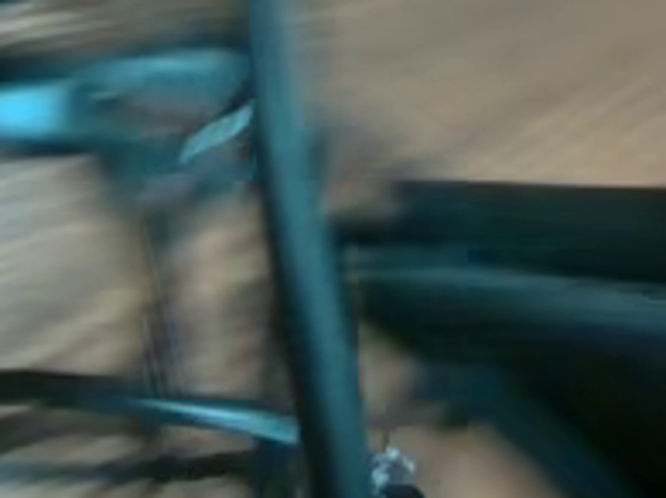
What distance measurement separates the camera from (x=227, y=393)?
1.059 feet

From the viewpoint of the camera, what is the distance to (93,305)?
0.983ft

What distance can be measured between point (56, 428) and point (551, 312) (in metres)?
0.197

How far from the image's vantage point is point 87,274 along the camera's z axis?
0.979 feet

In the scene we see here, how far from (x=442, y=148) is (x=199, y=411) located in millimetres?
123

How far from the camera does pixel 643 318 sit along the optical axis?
0.121m

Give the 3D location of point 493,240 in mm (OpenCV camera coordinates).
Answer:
(19, -1, 130)

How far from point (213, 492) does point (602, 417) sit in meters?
0.205

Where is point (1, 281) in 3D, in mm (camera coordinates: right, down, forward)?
(-84, 8, 285)

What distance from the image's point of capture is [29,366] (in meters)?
0.288

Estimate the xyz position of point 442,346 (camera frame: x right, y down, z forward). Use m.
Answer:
(0.013, 0.011, 0.135)

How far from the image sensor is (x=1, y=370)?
0.285 m

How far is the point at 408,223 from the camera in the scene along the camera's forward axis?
0.437 ft

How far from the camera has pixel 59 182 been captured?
0.295m

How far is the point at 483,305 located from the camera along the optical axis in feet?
0.418
